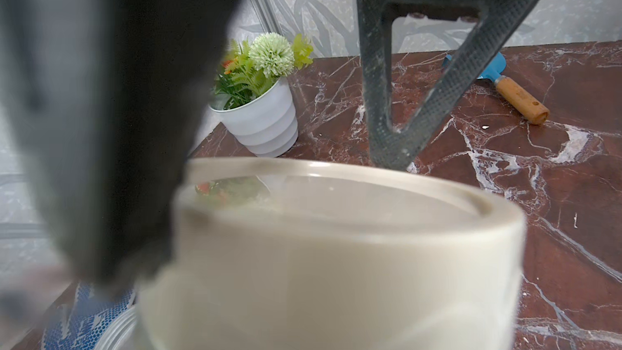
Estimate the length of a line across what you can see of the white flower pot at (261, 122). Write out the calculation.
Actual size ≈ 10.4 cm
Opposite edges: (234, 136), (295, 110)
Size in the image = √((295 − 234)² + (136 − 110)²) = 66 px
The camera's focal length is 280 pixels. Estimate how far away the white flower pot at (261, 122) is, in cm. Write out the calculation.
Distance = focal length × actual size ÷ size in the image = 280 × 10.4 ÷ 66 = 44.1 cm
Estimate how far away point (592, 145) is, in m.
0.320
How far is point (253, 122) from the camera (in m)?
0.415
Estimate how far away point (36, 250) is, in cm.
43.3
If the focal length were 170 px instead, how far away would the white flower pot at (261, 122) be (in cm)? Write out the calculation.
Distance = focal length × actual size ÷ size in the image = 170 × 10.4 ÷ 66 = 26.8 cm
